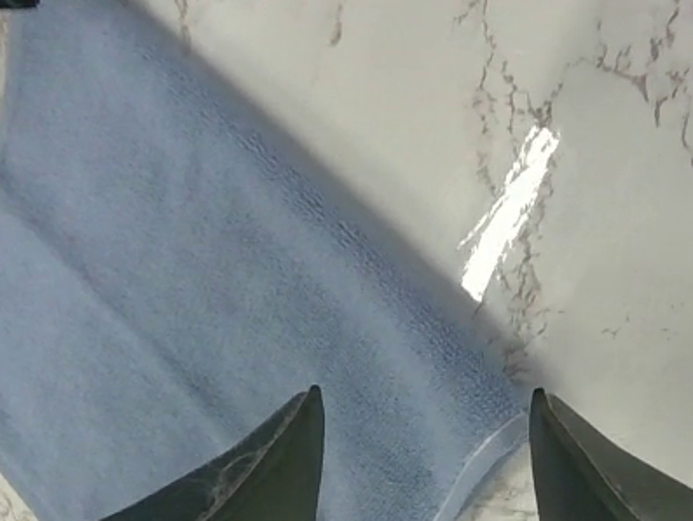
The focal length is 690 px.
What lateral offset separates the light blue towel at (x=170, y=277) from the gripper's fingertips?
From here, 10.0 centimetres left.

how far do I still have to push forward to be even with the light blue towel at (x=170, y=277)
About 10.4 centimetres.

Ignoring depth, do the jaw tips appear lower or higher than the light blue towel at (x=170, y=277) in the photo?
In the photo, the jaw tips appear lower than the light blue towel at (x=170, y=277).

